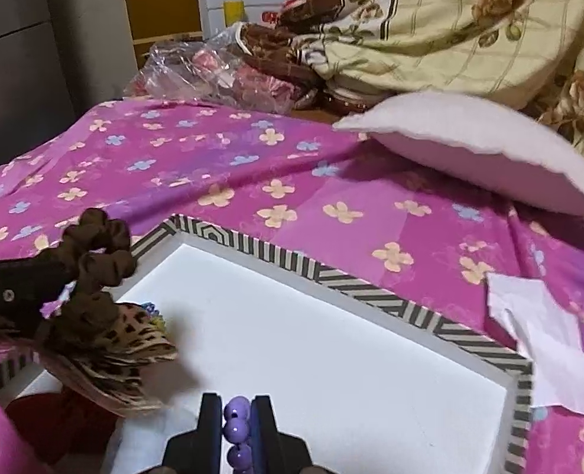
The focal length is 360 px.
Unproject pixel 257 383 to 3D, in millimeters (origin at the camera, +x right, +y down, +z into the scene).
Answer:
(-22, 99, 229)

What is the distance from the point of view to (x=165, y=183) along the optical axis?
45.9cm

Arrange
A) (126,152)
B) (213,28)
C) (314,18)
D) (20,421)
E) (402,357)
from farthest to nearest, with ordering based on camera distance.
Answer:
(213,28) → (314,18) → (126,152) → (402,357) → (20,421)

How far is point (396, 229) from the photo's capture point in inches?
15.25

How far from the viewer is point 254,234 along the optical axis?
14.48 inches

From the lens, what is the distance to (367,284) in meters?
0.262

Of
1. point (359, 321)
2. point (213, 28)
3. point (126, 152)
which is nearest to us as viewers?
point (359, 321)

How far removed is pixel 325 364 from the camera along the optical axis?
24.4 centimetres

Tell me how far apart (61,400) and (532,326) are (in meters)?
0.360

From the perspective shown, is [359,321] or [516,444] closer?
[516,444]

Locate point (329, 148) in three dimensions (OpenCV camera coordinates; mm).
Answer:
(61, -140, 557)

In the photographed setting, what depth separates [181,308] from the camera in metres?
0.282

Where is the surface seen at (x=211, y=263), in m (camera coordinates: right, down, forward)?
(-0.074, 0.024, 0.326)

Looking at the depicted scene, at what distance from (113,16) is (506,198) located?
1.536m

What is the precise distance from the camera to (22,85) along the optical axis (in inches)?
38.42

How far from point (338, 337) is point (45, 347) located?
7.89 inches

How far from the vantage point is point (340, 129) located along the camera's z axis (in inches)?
16.04

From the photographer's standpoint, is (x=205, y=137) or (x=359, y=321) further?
(x=205, y=137)

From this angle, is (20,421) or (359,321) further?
(359,321)

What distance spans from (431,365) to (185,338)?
189mm

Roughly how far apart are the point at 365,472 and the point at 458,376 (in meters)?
0.105

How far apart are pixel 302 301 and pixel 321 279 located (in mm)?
25

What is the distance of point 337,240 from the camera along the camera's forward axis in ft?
1.196
